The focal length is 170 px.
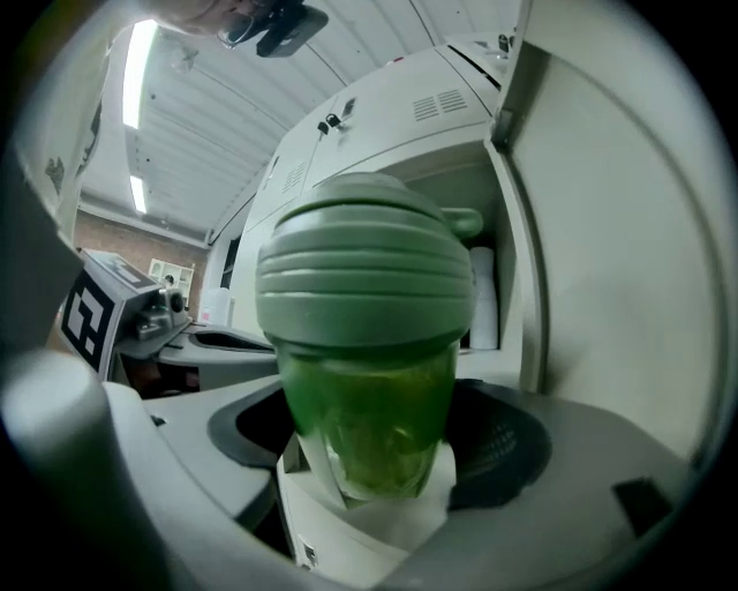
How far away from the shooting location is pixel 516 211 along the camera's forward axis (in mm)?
92

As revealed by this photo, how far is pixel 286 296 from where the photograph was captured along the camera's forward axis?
0.045 meters

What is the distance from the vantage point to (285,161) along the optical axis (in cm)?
36.0

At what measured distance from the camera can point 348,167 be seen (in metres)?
0.201

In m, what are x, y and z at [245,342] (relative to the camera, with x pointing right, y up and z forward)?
(-0.111, -0.042, 0.134)

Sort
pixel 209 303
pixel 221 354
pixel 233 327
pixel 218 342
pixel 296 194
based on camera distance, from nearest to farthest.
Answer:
pixel 221 354, pixel 218 342, pixel 296 194, pixel 233 327, pixel 209 303

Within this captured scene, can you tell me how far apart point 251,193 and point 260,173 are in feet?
0.891

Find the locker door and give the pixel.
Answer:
[611, 230]

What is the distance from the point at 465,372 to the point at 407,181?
21.1cm

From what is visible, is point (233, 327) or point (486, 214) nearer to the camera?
point (486, 214)

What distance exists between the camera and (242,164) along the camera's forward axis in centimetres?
152.7

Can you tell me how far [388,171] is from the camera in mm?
171

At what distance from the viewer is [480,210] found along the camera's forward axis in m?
0.246

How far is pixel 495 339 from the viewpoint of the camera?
26.8cm

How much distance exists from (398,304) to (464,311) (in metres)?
0.026

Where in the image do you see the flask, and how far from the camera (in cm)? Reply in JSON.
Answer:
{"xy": [362, 277], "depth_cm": 4.1}

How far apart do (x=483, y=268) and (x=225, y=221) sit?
3635 mm

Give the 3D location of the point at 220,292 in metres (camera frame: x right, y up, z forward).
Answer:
(-1.135, 0.017, 1.096)

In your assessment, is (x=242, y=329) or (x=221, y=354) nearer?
(x=221, y=354)
